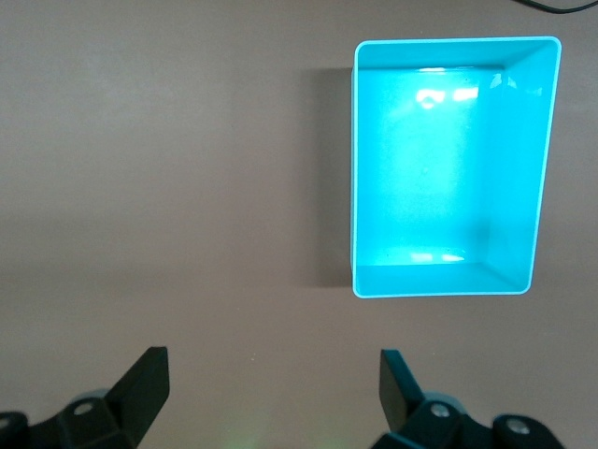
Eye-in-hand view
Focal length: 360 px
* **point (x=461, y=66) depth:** 517 millimetres.
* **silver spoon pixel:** Not in this picture.
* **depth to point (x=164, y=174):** 550 millimetres.
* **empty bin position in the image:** (x=447, y=277)
